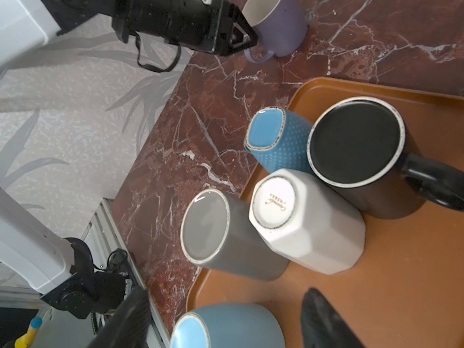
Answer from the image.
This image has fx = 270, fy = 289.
Operator: For someone standing across from the camera and looking straight back at it, is the handle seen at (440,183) to the right or left of the black mug seen at (365,158)?
Robot: Left
Operator: Which way should I push the handle to get it farther from the black mug seen at (365,158): left or right, from the camera's view?
Robot: Right
Operator: If you moved straight from the lens to each object at the same pace, which trip, to the purple mug seen at (285,31) or the handle, would be quicker?
Robot: The handle
Operator: Suppose you tipped the photo onto its side so its top edge faced right. Which of the purple mug seen at (285,31) or the handle would sit nearer the left edge?
Robot: The handle
Operator: Suppose a lens blur is added that grows stronger with distance from the camera. Which of the handle or the purple mug seen at (285,31) would be less blurred?
Robot: The handle
